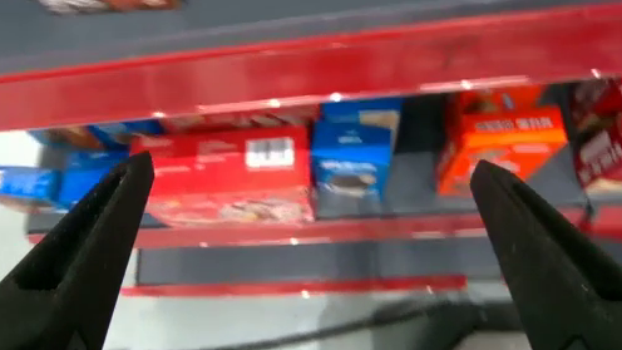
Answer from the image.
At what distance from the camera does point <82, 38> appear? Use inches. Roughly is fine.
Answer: It's roughly 10 inches from the lens.
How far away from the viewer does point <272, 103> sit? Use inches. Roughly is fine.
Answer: 10 inches, roughly.
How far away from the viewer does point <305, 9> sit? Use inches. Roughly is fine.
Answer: It's 9 inches away.
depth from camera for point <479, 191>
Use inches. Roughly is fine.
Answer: It's 5 inches away.
